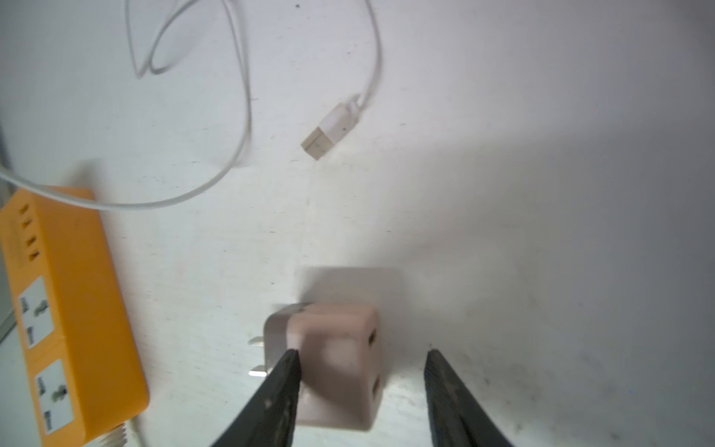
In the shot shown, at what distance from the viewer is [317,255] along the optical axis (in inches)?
5.46

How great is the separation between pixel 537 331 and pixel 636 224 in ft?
0.177

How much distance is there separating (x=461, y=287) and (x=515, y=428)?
0.061 meters

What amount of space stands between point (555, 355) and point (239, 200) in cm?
17.7

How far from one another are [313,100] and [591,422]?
0.189m

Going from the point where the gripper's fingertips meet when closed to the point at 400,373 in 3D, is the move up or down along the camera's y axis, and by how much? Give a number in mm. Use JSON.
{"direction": "down", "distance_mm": 20}

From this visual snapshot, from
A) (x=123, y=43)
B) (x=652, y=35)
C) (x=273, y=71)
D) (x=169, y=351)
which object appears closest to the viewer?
(x=652, y=35)

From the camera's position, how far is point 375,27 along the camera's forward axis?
13.2 cm

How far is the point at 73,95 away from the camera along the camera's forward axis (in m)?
0.216

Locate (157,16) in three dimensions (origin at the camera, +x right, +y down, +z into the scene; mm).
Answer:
(-148, -143, 186)

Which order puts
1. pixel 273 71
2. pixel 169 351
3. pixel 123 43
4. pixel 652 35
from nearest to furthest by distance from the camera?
pixel 652 35
pixel 273 71
pixel 169 351
pixel 123 43

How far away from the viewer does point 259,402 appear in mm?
72

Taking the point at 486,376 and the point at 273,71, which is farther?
the point at 273,71

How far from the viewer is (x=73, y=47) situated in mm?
219

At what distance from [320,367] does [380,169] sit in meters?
0.088

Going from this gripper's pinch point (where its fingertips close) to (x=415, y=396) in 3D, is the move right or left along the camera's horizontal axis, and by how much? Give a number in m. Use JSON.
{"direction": "right", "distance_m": 0.029}

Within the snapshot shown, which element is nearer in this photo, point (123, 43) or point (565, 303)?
point (565, 303)

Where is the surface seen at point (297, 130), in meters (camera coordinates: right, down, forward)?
(-0.034, -0.050, 0.144)

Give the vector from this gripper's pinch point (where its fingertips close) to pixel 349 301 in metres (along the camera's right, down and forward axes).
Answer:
(-0.005, -0.012, 0.038)

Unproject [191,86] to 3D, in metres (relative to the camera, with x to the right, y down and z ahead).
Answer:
(-0.114, -0.088, 0.173)

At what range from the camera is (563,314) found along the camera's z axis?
104mm

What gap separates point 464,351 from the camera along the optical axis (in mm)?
117

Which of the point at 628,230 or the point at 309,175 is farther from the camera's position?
the point at 309,175

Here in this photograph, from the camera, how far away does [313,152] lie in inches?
5.18

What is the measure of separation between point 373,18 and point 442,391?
161 mm

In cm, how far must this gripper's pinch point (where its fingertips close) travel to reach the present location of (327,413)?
2.2

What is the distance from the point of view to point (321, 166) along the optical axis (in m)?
0.139
